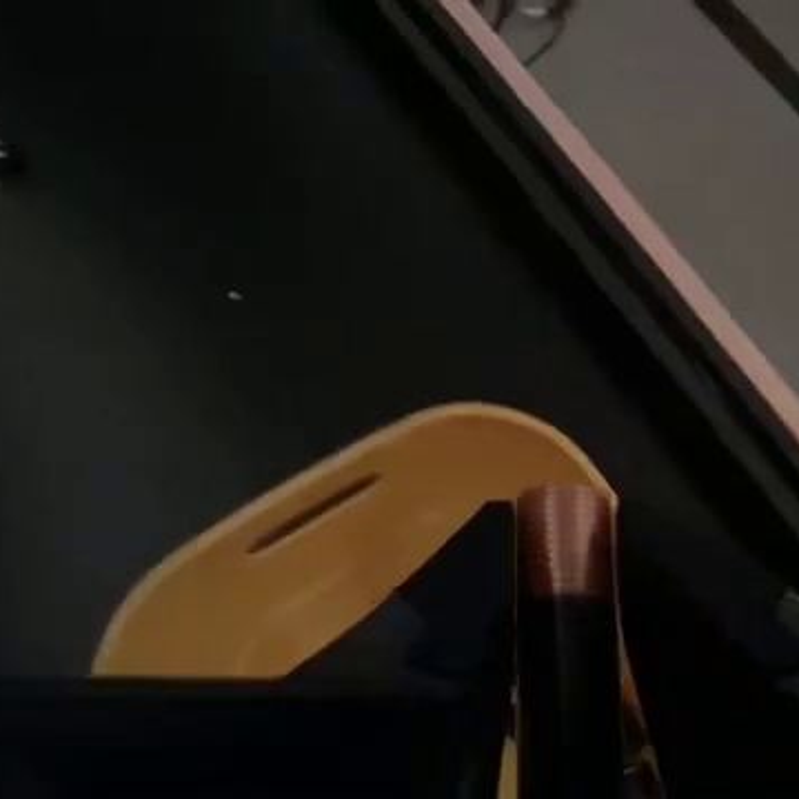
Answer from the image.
Seen from the wrist camera, the copper-topped battery sits off the gripper axis vertically, at 0.8 centimeters up.
The range from the camera to the copper-topped battery is 9.7 centimeters.
